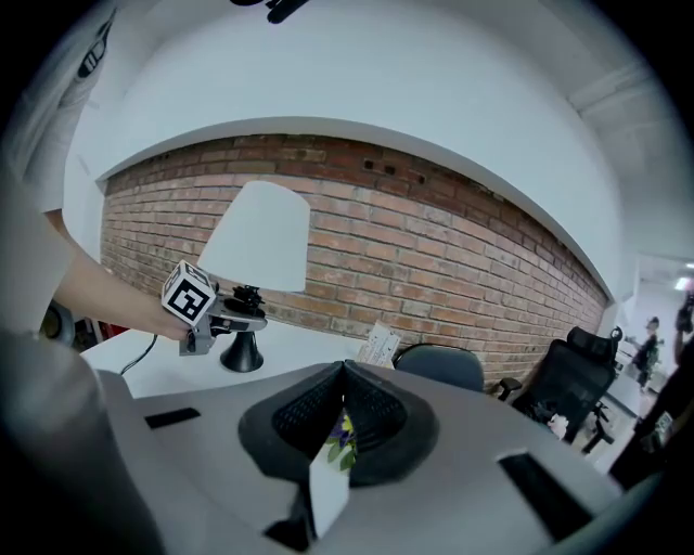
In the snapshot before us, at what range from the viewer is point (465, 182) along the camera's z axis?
50.6 cm

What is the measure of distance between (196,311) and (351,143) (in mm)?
657

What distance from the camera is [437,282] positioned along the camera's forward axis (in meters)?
0.574

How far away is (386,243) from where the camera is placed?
0.552m

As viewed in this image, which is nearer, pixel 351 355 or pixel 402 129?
pixel 402 129

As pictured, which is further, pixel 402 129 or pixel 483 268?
pixel 483 268

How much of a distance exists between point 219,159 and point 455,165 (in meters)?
0.911

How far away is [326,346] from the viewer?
542 millimetres

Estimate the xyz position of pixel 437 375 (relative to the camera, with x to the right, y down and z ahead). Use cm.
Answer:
(34.0, 37.0, 52.3)

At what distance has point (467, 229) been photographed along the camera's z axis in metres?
0.539

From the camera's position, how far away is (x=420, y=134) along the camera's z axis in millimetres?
358

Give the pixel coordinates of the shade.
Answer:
(259, 237)

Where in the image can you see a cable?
(149, 349)

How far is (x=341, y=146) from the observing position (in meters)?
0.493

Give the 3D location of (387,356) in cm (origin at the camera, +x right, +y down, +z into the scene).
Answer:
(10.5, 20.6, 40.3)

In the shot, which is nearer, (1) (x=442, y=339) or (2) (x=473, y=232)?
(2) (x=473, y=232)

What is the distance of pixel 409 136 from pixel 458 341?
2.614 feet

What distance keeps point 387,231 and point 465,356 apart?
0.593m

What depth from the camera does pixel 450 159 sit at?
1.345 feet
